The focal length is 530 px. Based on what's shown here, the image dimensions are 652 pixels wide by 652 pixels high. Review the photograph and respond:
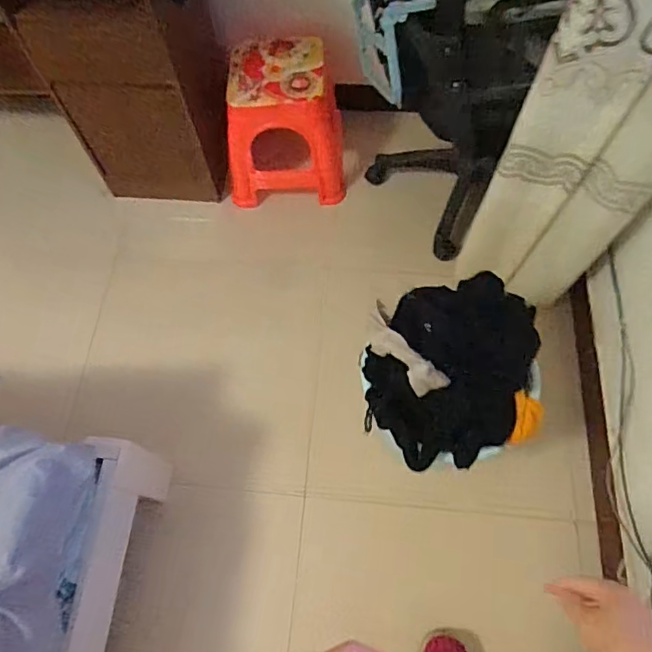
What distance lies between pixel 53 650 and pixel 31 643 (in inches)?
2.76

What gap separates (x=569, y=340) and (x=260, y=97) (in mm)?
909

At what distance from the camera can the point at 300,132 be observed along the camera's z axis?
1277mm

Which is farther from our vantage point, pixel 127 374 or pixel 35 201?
pixel 35 201

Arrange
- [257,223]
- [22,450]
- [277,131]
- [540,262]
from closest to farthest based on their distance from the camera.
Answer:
[22,450], [540,262], [277,131], [257,223]

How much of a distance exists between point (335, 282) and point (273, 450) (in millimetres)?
475

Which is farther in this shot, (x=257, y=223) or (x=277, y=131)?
(x=257, y=223)

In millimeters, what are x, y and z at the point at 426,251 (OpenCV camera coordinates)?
(261, -195, 1385)

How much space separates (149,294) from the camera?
1.52 m

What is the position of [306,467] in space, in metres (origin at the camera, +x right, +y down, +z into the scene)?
(-0.045, 0.326, 1.227)

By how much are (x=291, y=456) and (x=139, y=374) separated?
0.48 meters

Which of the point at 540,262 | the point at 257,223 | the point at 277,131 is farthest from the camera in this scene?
the point at 257,223

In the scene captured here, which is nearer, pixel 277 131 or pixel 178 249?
pixel 277 131

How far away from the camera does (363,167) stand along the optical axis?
1483 millimetres

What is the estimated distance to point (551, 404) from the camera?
1234 millimetres

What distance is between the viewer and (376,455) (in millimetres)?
1251

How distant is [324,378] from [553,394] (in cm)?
53.6

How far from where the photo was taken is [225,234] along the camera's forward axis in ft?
5.19

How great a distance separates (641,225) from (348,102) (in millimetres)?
795

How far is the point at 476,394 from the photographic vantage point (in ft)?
3.02

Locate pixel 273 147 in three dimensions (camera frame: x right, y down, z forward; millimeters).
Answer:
(-132, -445, 1324)

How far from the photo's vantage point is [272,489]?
1.26m

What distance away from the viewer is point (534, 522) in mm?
1154
